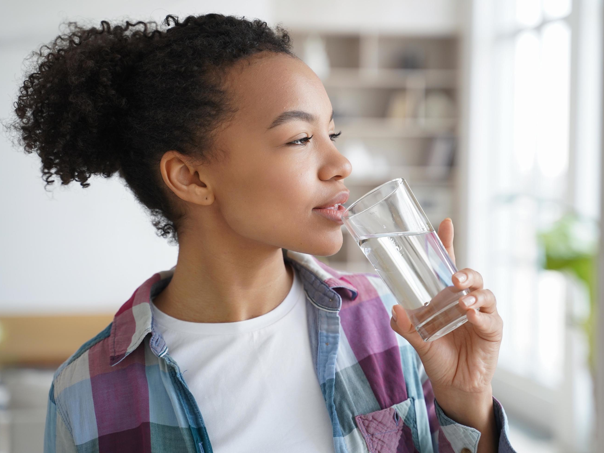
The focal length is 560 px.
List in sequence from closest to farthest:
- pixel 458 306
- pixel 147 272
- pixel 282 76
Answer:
pixel 458 306 < pixel 282 76 < pixel 147 272

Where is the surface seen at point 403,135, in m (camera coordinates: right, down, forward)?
(0.90, -0.80, 4.92)

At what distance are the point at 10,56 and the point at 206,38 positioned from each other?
12.4ft

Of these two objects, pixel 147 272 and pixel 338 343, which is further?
pixel 147 272

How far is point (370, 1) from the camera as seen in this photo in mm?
4511

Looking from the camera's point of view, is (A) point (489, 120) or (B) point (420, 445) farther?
(A) point (489, 120)

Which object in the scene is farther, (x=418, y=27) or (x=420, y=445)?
(x=418, y=27)

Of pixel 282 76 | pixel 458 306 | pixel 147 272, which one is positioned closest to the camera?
pixel 458 306

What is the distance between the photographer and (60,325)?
13.6ft

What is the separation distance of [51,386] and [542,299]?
11.6ft

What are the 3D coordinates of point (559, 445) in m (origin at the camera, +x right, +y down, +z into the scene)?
(1.53, 1.30, 3.28)

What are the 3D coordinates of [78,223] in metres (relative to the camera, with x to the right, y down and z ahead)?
(-1.66, -0.02, 4.20)

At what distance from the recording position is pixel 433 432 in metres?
1.14

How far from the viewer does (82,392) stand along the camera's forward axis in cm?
102

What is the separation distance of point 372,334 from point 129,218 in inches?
136

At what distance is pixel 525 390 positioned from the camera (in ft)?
12.8

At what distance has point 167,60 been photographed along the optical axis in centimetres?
107

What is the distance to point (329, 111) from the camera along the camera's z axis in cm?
106

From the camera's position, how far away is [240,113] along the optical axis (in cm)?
102

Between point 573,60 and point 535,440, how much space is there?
7.61 feet

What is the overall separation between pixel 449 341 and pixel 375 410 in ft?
0.65

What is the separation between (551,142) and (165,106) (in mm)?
3286

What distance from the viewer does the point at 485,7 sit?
441 centimetres
